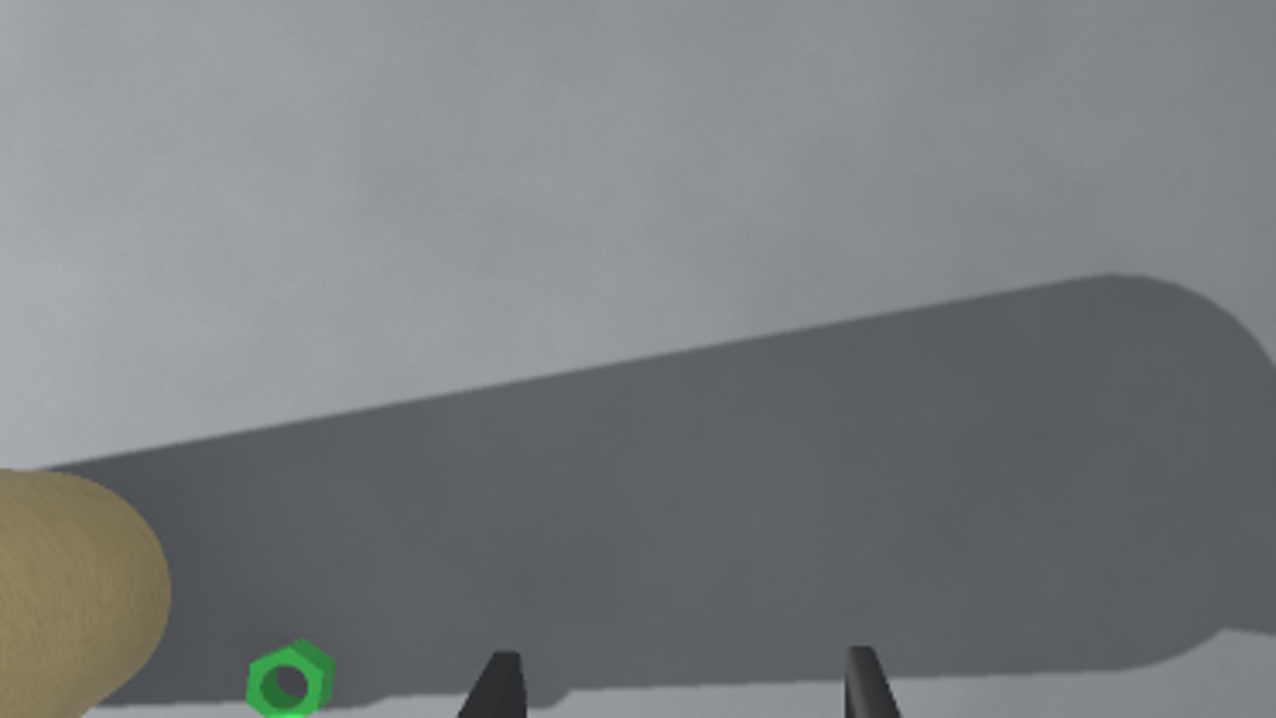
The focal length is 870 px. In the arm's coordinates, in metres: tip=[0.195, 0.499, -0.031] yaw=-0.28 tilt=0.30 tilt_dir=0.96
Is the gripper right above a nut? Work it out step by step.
Nut: at (275, 699)
Where the gripper would land: (674, 617)
Gap right in the image ≈ -0.092 m
Gap up in the image ≈ -0.015 m
Image right, in the arm's axes = (cos(yaw), sin(yaw)) = (cos(-0.28), sin(-0.28)) = (0.961, -0.276)
Image up, in the arm's axes = (-sin(yaw), cos(yaw)) = (0.276, 0.961)
Move = gap right × image right + gap up × image up = -0.092 × (0.961, -0.276) + (-0.015) × (0.276, 0.961) = (-0.093, 0.011) m
New position = tip + move = (0.195, 0.499) + (-0.093, 0.011) = (0.102, 0.510) m
Distance to move = √((-0.093)² + 0.011²) = 0.094 m
Lined up (within 0.02 m)? 0.094 ≥ 0.02, so no
